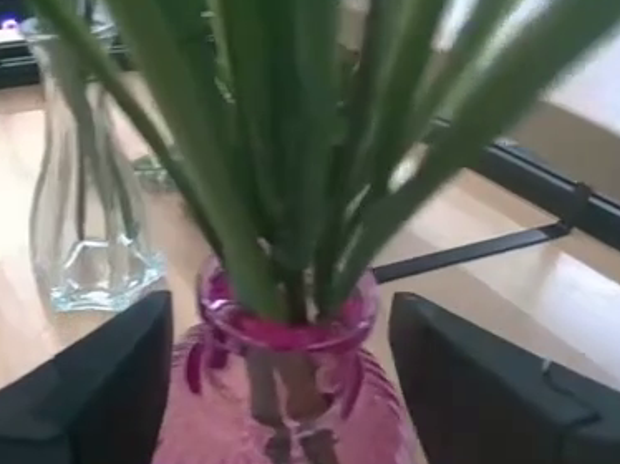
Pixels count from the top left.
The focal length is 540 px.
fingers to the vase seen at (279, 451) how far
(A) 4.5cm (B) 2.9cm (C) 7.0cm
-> (B)
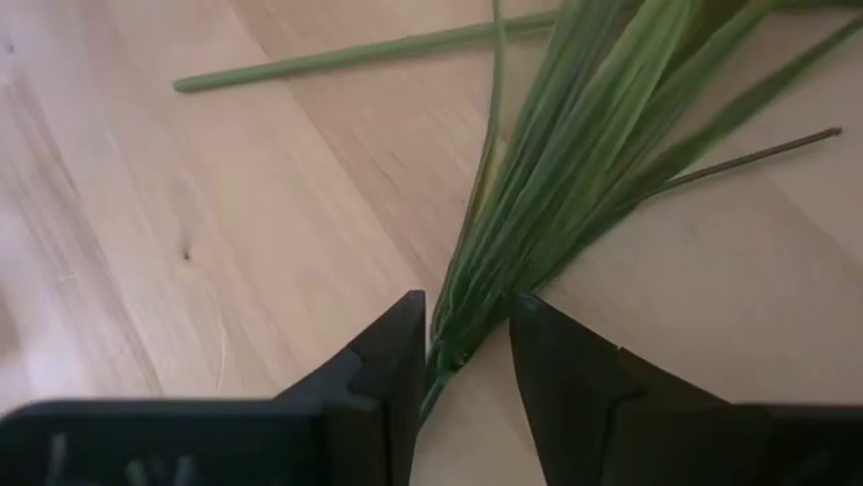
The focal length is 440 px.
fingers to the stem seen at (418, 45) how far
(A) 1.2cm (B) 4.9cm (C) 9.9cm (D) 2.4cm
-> (C)
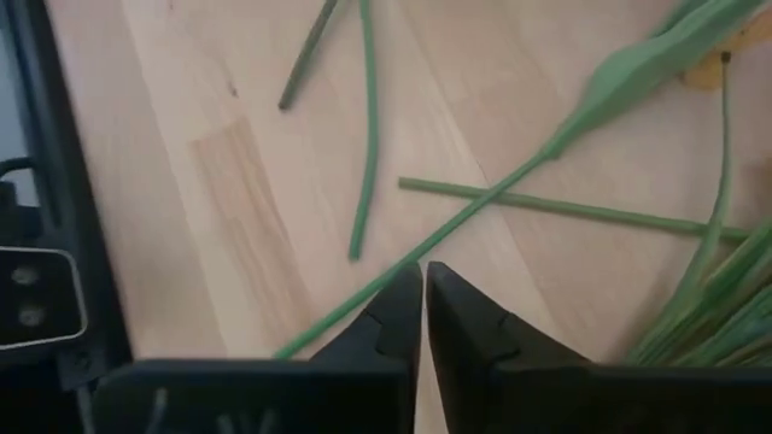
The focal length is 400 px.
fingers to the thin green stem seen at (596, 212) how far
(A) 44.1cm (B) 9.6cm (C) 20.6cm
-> (B)
